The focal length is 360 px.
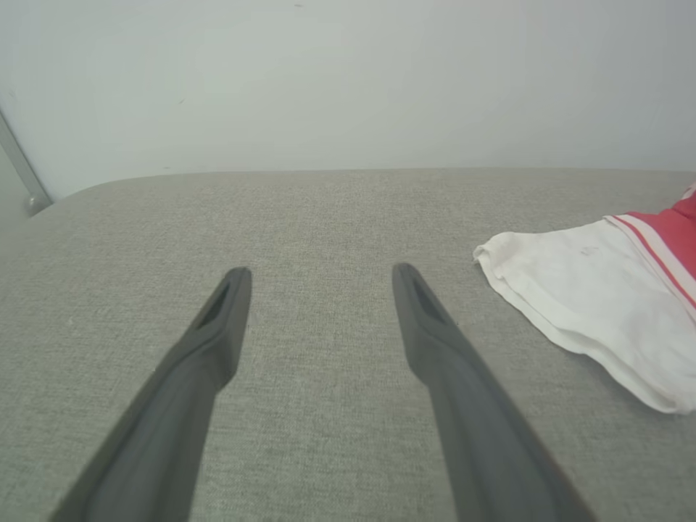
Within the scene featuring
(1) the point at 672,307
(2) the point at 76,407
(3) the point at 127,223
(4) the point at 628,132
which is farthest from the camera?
(4) the point at 628,132

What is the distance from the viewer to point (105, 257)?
275 mm

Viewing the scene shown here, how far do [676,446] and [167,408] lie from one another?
0.199 meters

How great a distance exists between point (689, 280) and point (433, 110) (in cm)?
40.1

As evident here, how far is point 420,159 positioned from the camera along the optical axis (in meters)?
0.572

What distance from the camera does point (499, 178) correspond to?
366mm

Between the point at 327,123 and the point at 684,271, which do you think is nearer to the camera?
the point at 684,271

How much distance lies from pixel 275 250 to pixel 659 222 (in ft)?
0.933

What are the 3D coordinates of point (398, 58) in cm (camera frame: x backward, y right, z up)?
(-48.7, 7.0, 28.5)

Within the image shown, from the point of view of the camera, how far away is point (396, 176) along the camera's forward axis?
15.31 inches

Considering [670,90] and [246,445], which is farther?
[670,90]

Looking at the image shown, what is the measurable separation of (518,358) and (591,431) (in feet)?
0.138

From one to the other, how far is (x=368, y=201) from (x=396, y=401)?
202 mm

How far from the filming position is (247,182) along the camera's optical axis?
0.394 m

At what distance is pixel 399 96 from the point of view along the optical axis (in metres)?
0.518

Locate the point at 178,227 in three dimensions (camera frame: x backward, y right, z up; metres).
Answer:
(-0.306, -0.150, 0.030)

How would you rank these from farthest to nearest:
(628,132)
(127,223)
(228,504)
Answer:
(628,132) > (127,223) > (228,504)

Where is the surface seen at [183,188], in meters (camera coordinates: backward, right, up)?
(-0.389, -0.186, 0.082)

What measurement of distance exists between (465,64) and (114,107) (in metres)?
0.559

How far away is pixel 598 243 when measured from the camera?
0.833 feet

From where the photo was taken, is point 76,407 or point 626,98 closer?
point 76,407

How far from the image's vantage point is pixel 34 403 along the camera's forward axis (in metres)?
0.175

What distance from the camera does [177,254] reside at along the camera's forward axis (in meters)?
0.269
